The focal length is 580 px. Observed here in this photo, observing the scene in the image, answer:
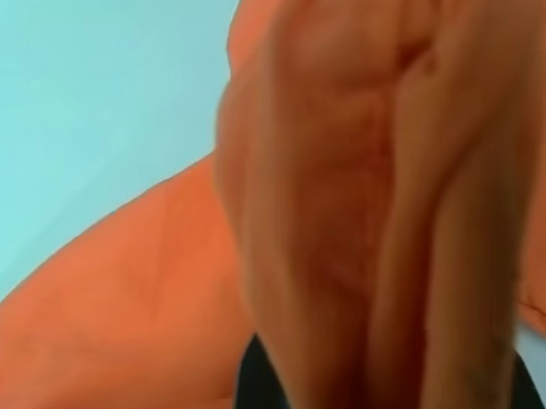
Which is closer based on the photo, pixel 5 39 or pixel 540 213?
pixel 540 213

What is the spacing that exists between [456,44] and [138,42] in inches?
7.14

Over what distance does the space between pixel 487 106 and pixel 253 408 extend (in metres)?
0.050

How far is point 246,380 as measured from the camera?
70mm

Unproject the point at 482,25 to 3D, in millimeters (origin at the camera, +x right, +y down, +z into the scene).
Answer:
(30, -26, 83)

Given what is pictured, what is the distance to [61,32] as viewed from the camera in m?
0.249

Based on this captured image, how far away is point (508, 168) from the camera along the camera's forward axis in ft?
0.240

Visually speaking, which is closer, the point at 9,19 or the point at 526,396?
the point at 526,396

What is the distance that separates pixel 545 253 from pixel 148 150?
0.141 meters

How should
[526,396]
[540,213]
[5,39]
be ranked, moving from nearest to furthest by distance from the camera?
[526,396] < [540,213] < [5,39]

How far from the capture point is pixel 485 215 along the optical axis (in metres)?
0.069

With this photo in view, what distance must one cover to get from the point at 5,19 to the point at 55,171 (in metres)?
0.086

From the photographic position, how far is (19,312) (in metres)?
0.169

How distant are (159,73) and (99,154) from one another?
3.9 centimetres

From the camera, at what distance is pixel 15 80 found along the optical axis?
0.246 metres

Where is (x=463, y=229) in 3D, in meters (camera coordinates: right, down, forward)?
(0.023, 0.003, 0.069)

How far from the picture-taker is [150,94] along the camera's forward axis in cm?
22.6

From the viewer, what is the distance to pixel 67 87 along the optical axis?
0.237m

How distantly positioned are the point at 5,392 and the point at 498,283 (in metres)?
0.146

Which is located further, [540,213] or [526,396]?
[540,213]

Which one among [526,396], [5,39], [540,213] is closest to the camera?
[526,396]

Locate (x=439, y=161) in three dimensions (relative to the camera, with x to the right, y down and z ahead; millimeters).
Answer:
(21, -5, 71)

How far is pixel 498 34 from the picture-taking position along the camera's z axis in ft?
0.280
